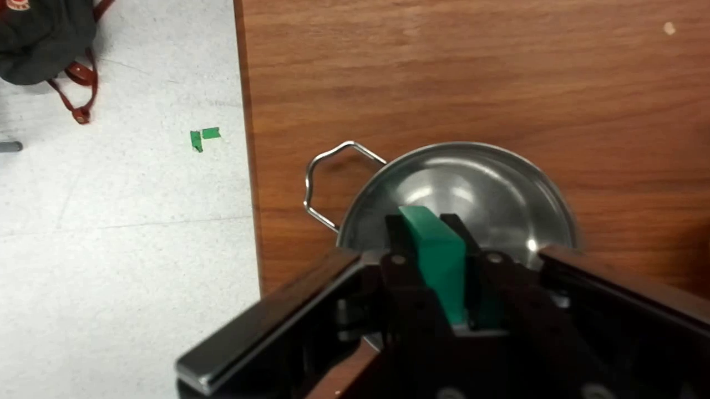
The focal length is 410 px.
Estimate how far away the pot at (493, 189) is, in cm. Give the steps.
Physical size ~ 11.6 cm
Edges: (306, 187), (568, 208)
Size in the image = sqrt((568 - 306)**2 + (208 - 187)**2) = 263 px
Distance = focal length * physical size / size in the image = 410 * 11.6 / 263 = 18.1 cm
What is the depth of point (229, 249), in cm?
101.1
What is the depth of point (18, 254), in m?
1.04
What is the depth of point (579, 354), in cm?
8.2
